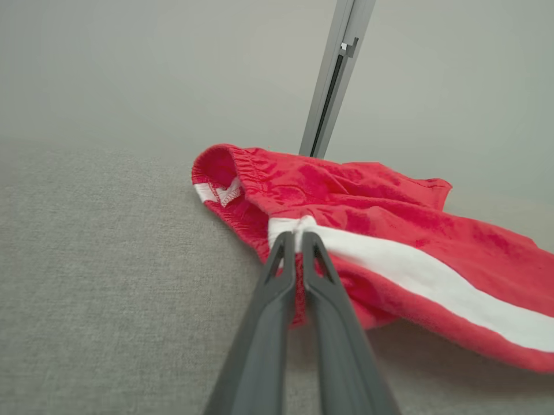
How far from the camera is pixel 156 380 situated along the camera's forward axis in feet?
0.426

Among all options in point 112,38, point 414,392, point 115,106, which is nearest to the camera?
point 414,392

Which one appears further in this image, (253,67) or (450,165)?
(450,165)

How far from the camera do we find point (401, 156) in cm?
71.7

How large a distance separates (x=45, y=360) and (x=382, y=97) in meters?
0.680

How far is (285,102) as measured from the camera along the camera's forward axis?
619 millimetres

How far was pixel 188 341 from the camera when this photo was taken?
0.147 m

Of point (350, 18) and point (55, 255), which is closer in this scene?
point (55, 255)

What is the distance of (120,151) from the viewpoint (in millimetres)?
322

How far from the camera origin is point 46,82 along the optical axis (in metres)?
0.556

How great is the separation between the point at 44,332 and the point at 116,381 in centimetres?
4.5

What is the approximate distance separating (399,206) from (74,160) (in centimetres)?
30.4

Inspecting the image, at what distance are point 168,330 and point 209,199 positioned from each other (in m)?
0.109

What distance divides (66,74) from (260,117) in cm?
36.3

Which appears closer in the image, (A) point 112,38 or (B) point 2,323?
(B) point 2,323

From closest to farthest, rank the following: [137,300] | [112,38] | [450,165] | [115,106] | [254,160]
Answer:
[137,300], [254,160], [112,38], [115,106], [450,165]

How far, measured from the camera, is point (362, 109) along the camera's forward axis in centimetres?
63.6

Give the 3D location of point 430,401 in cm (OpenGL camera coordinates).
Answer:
(8.1, -10.4, -13.7)

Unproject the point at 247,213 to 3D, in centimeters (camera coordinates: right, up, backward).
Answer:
(-2.1, -0.5, -21.3)

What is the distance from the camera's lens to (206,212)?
0.240 metres

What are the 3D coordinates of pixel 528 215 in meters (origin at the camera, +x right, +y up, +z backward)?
(0.374, -0.011, -0.379)

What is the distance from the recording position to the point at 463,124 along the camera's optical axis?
67.1cm

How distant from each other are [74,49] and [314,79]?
43.9 cm
